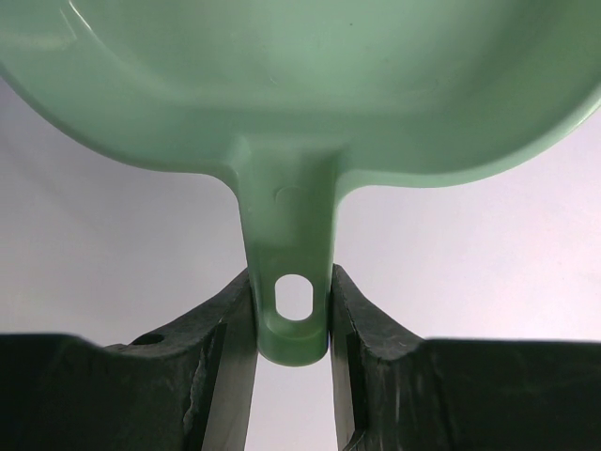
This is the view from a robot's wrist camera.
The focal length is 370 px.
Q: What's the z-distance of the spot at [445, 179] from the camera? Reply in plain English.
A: It's about 8.8 centimeters away.
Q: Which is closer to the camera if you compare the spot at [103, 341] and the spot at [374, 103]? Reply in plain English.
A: The spot at [374, 103] is closest.
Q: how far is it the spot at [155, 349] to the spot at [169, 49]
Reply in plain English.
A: Somewhere around 7.8 centimeters.
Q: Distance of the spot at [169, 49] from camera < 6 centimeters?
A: no
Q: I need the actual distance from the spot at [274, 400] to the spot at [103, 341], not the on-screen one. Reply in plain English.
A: Somewhere around 12.3 centimeters.
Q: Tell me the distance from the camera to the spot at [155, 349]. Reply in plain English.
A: 6.7 centimeters from the camera.
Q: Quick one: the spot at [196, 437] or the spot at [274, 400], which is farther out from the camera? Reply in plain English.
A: That's the spot at [274, 400].
